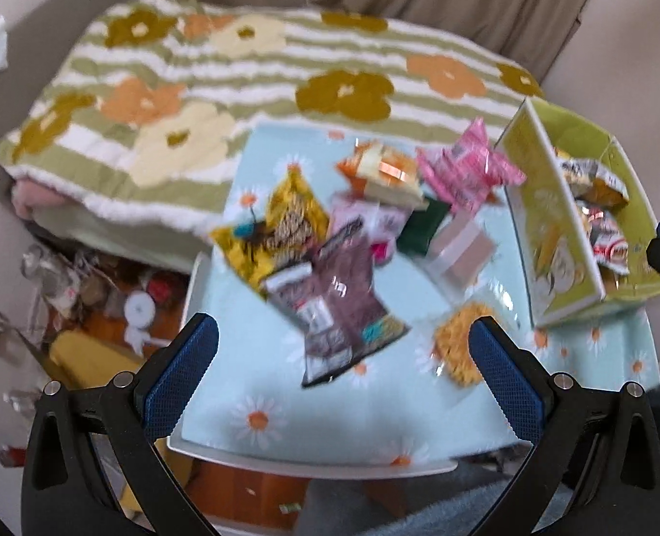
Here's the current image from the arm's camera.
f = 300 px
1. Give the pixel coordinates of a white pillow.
not found
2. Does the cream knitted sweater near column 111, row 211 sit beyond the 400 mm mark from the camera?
no cream knitted sweater visible
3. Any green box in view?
yes
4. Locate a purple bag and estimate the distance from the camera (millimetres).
column 340, row 304, 251 mm
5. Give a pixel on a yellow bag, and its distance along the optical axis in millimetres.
column 277, row 227, 285 mm
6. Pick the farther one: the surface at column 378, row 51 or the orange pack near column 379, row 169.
surface at column 378, row 51
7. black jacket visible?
no
